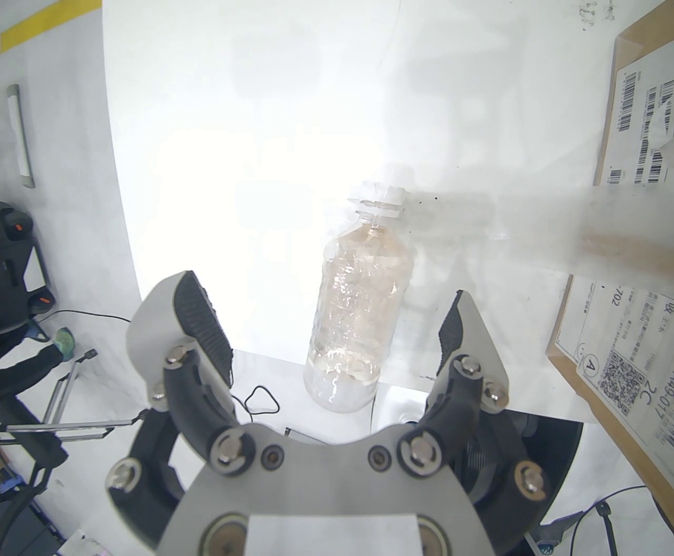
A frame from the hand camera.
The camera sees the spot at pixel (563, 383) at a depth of 8.3 inches.
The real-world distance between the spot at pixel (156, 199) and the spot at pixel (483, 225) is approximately 12.1 inches.
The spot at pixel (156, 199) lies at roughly 10.0 inches from the camera.
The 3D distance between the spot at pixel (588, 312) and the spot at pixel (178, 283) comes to 10.1 inches.
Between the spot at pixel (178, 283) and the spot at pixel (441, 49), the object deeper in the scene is the spot at pixel (441, 49).
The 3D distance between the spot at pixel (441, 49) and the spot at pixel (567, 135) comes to 4.1 inches.
